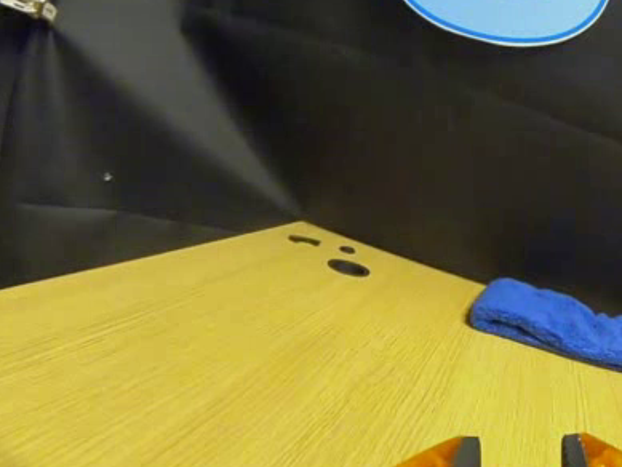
Relative to the camera, the spot at pixel (x=530, y=167) sits at a depth of 65 cm.
Of the pair the spot at pixel (x=175, y=421) and the spot at pixel (x=610, y=261), the one farther out is the spot at pixel (x=610, y=261).
The depth of the spot at pixel (x=349, y=24) is 68 cm.
The extra depth of the spot at pixel (x=334, y=152) over the spot at pixel (x=322, y=451) is 49 cm.
In the real scene, the spot at pixel (x=175, y=421) and the spot at pixel (x=610, y=261) are separated by 62 cm, point to point.
The spot at pixel (x=173, y=165) sits 79 cm from the camera.
